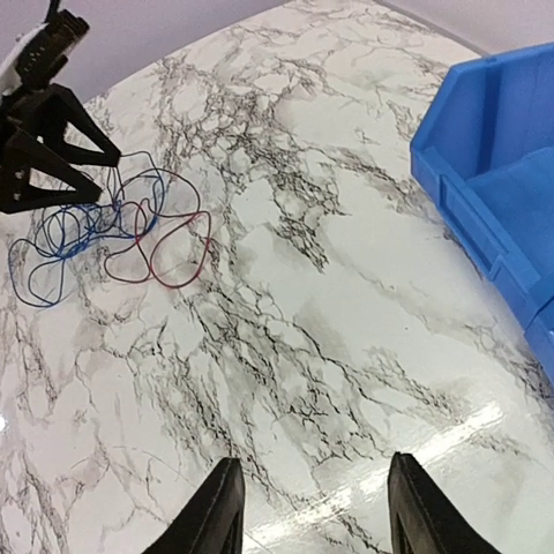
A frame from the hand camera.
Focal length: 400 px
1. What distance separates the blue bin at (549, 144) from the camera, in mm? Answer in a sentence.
The camera is separated from the blue bin at (549, 144) by 314 millimeters.
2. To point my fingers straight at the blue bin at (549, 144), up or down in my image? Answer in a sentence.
From the wrist cam's viewpoint, getting the tool on the blue bin at (549, 144) means going up.
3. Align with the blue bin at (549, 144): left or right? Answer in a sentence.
To center on the blue bin at (549, 144), the arm must translate right.
